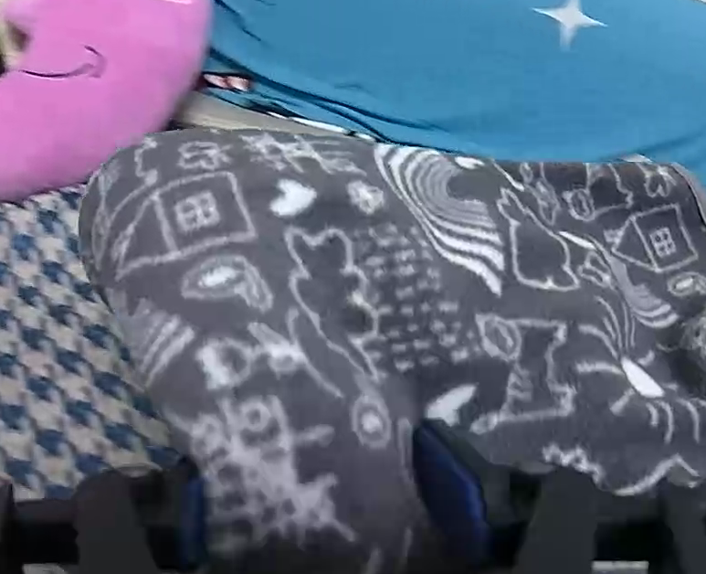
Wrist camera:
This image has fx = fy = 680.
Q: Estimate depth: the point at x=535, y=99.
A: The camera is 46.4 centimeters from the point at x=535, y=99.
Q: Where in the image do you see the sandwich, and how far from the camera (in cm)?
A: I can't tell, because I don't see any sandwich.
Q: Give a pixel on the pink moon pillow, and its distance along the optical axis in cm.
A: x=83, y=35, 37.8 centimeters
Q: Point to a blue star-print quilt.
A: x=503, y=35
